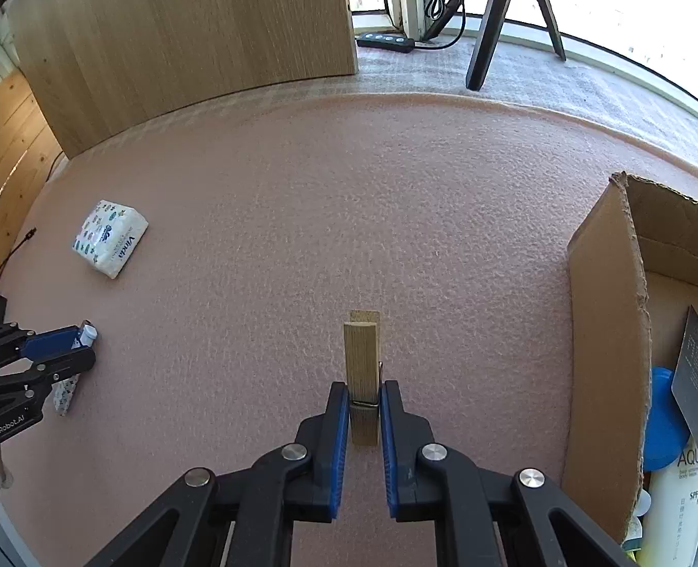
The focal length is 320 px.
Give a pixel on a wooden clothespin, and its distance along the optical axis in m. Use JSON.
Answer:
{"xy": [361, 354], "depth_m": 0.105}

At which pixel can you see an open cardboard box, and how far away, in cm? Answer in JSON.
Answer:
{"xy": [608, 312], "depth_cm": 9.3}

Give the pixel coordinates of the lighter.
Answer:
(65, 395)

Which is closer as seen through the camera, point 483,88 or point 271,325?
point 271,325

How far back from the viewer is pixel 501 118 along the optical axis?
20.2cm

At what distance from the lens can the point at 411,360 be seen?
0.463 ft

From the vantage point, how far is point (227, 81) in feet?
0.92

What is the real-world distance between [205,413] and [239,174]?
16.8 cm

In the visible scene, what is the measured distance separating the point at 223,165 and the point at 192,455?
0.686ft

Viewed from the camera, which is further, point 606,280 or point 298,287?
point 298,287

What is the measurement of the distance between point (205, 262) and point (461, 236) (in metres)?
0.16

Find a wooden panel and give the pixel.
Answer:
(182, 31)

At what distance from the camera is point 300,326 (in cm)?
15.8

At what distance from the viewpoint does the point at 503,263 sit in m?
0.15

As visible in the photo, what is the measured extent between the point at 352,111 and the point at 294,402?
216 millimetres

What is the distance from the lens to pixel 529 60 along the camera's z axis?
25.3 centimetres

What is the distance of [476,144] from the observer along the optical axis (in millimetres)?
193

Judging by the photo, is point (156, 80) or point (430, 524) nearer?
point (430, 524)

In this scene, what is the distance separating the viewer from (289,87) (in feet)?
0.90

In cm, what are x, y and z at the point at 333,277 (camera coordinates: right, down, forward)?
(-0.8, -0.3, 16.6)

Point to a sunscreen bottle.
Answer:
(674, 512)

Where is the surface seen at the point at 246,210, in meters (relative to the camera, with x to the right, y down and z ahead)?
(-0.069, -0.050, 0.201)
